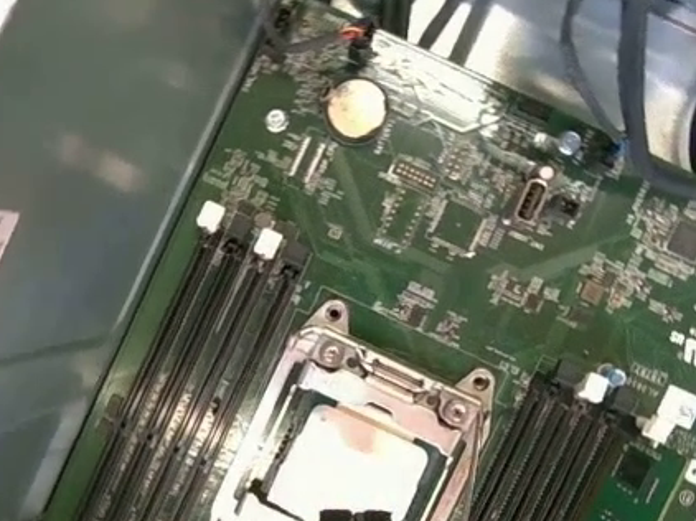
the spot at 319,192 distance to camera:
228 mm
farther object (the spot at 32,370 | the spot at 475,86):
The spot at 475,86
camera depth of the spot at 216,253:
223 mm
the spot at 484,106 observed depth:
230 mm
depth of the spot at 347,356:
221 mm
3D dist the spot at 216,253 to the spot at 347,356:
57 mm
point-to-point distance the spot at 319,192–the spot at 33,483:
141 mm
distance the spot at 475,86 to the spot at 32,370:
167 mm
